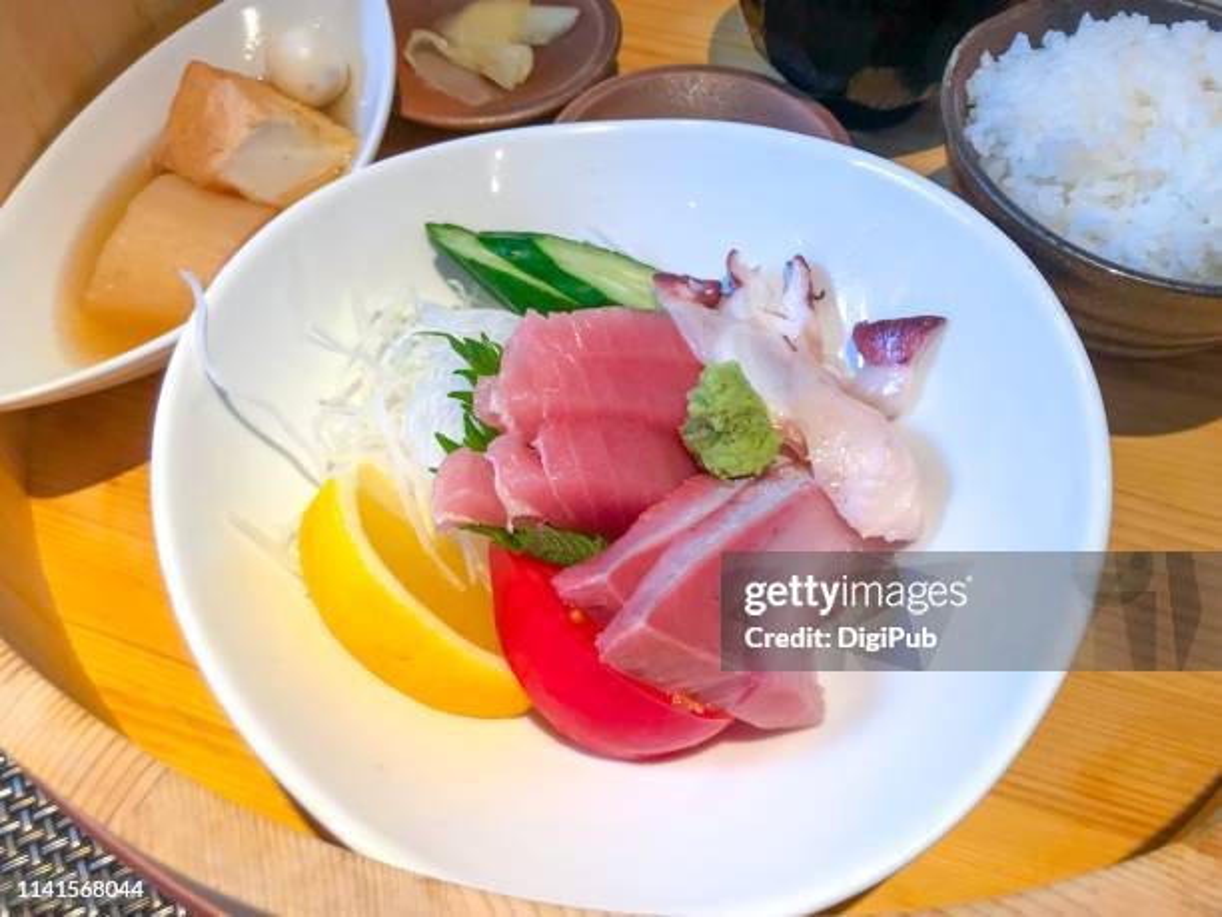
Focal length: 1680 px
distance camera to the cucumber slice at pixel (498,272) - 17.3 inches
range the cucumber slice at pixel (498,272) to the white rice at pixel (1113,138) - 6.7 inches
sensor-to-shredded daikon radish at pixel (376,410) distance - 16.7 inches
